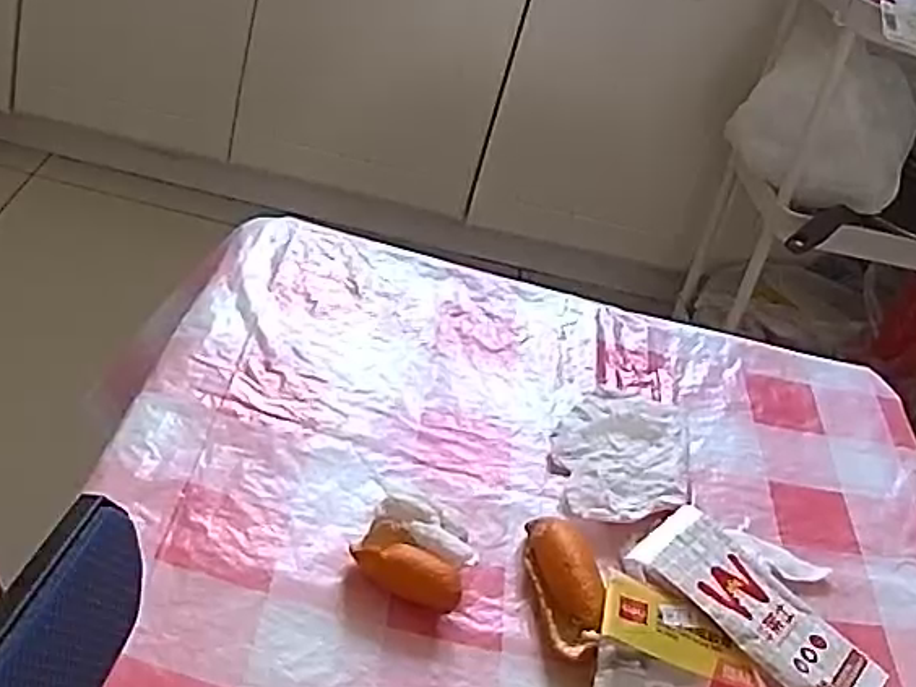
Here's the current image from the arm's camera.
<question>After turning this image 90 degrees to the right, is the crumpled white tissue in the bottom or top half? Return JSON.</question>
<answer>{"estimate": "bottom"}</answer>
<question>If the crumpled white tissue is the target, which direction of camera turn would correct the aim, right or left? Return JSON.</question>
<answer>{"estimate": "right"}</answer>
